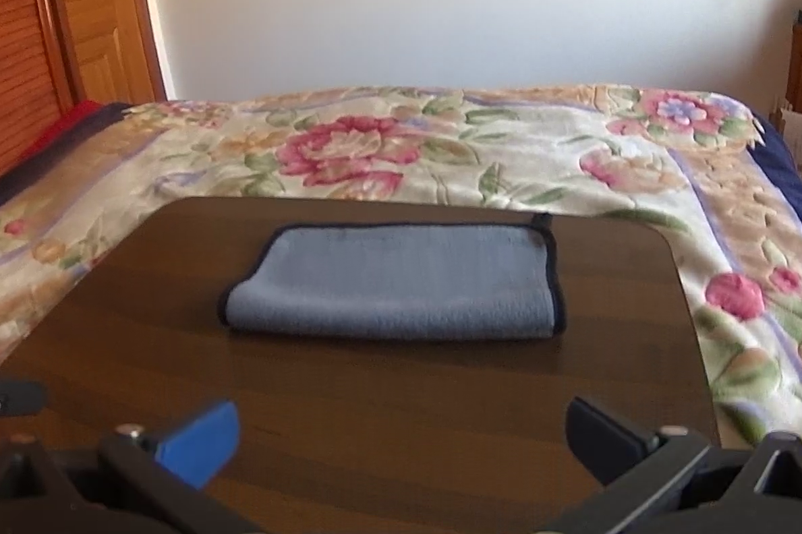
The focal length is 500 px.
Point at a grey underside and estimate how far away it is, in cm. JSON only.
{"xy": [398, 280], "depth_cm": 45.0}
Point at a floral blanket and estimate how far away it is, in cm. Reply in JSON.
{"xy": [791, 359], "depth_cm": 35.1}
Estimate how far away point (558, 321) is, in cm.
36.9
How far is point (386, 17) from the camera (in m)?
1.55
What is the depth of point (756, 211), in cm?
53.6
